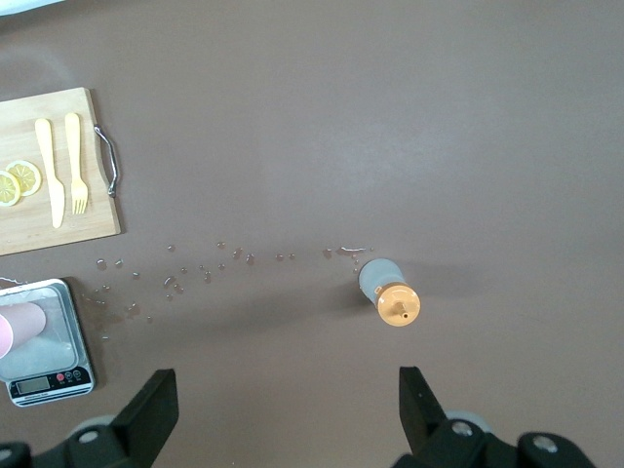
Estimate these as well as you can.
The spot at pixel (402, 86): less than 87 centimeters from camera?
yes

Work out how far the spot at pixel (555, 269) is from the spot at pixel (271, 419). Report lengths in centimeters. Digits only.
54.4

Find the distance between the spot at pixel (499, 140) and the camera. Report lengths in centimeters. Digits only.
60.0

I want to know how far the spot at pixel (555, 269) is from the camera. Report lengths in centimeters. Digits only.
62.0

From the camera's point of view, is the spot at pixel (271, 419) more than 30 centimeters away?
yes

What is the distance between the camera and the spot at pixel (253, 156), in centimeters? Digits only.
61.2

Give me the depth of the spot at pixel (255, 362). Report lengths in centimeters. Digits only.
64.6

